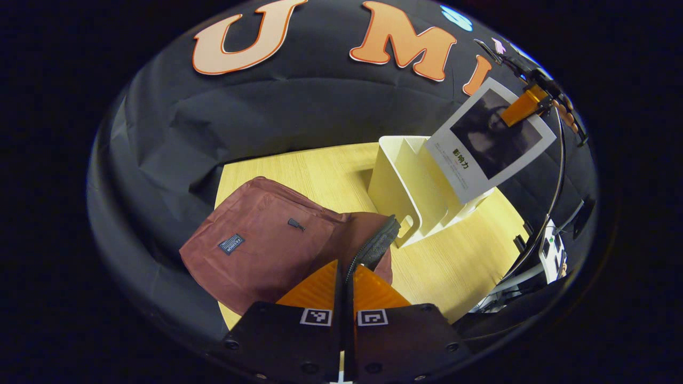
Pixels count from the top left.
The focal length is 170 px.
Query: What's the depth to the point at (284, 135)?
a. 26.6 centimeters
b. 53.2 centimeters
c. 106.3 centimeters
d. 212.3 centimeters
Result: b.
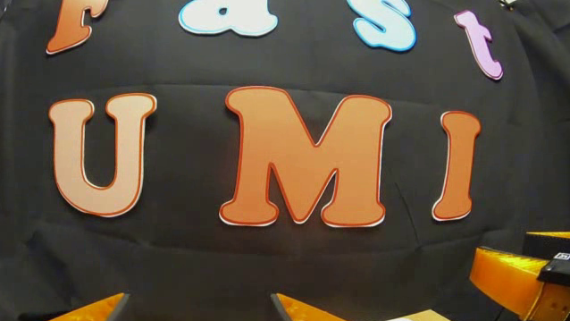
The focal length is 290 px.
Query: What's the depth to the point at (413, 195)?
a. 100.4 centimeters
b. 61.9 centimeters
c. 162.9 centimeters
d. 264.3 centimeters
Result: b.
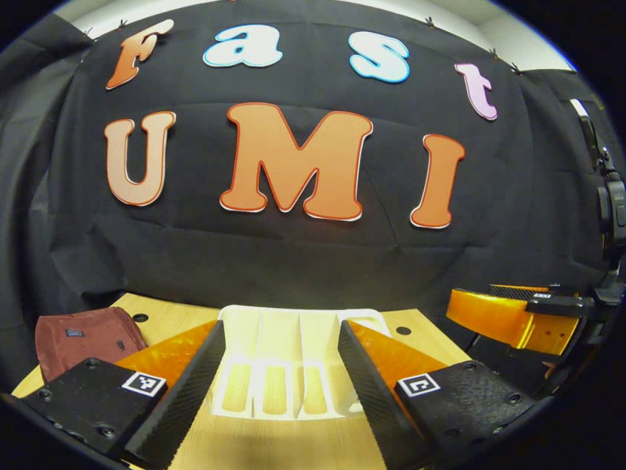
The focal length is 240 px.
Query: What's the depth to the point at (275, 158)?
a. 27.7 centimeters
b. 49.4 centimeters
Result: b.
